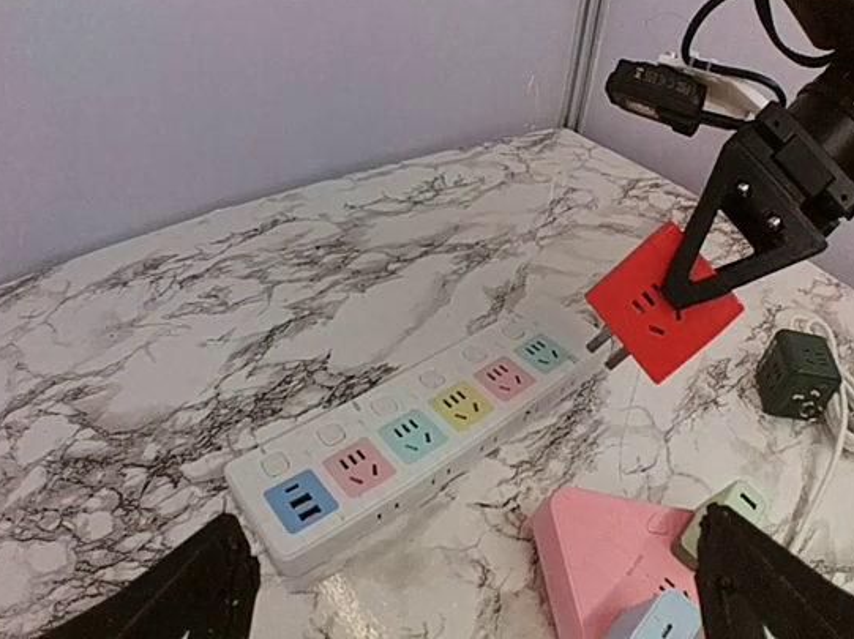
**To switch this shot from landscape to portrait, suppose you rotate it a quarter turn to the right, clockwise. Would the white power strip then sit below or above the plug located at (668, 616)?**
Above

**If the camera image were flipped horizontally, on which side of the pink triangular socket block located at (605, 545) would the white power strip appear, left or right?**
Right

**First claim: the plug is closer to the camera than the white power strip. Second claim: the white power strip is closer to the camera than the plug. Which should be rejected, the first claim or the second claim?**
The second claim

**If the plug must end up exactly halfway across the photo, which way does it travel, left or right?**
Left

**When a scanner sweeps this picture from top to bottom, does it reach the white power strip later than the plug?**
No

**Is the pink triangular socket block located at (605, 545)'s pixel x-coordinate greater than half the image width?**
Yes

